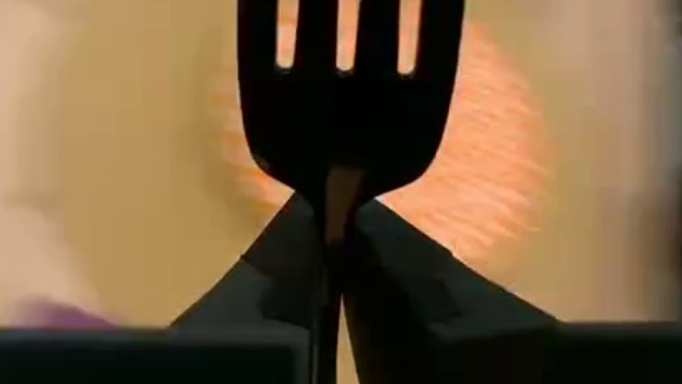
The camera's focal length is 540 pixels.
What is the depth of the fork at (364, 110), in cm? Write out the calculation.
Physical span ≈ 3.8 cm
Opposite edges: (241, 105), (447, 114)
Apparent span = √((447 - 241)² + (114 - 105)²) = 206 px
Distance = focal length × physical span / apparent span = 540 × 3.8 / 206 = 10.0 cm
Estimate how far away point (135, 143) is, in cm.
32.7
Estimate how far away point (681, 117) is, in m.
0.454
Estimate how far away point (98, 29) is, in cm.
35.3
